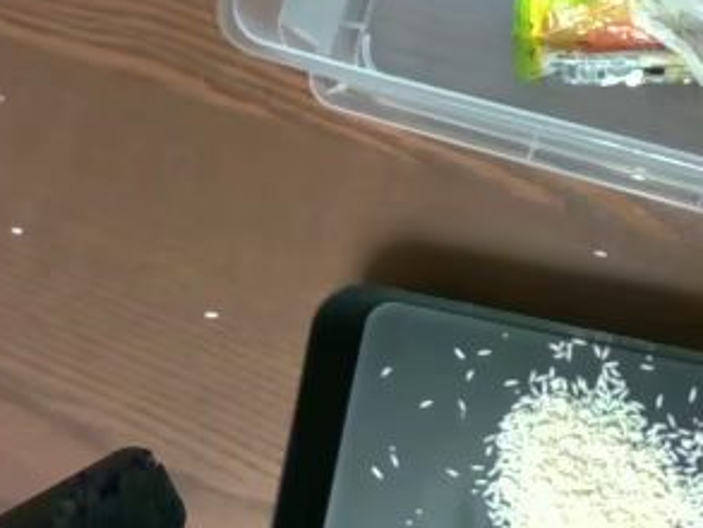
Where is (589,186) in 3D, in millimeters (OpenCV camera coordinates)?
(115, -38, 364)

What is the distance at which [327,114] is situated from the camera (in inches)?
16.49

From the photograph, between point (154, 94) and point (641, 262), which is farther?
point (154, 94)

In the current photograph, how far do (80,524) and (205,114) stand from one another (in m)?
0.38

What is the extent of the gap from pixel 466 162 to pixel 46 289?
0.822ft

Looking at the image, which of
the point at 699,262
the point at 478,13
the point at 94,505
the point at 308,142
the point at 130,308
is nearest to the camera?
the point at 94,505

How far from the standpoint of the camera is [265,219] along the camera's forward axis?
16.93 inches

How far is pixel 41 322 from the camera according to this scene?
48.1 centimetres

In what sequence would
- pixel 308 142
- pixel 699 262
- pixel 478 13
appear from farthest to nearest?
pixel 308 142
pixel 478 13
pixel 699 262

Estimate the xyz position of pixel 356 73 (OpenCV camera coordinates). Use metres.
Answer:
(0.003, -0.077, 0.318)

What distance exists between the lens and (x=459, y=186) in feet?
1.28

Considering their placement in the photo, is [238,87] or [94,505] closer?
[94,505]

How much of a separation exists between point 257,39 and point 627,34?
0.521 ft

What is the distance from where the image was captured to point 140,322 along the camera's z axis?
456 mm

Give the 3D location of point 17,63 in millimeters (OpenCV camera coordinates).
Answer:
(-191, -119, 497)

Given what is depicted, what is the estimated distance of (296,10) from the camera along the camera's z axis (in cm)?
35.1

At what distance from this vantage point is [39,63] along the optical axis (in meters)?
0.49

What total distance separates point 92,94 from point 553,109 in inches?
10.47

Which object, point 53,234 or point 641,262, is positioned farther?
point 53,234

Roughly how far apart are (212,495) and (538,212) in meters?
0.22

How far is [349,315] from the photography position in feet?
1.31

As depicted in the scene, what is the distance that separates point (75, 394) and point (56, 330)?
3.8 centimetres

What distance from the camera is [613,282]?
1.173ft
